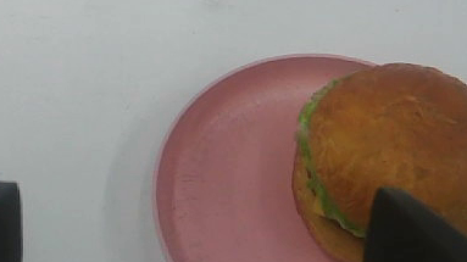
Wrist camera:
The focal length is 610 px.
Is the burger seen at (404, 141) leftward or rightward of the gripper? right
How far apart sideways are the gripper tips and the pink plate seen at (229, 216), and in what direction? right 23 millimetres
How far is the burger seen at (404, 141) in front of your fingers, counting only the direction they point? ~147 millimetres
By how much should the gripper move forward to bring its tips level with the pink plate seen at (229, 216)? ~210 millimetres
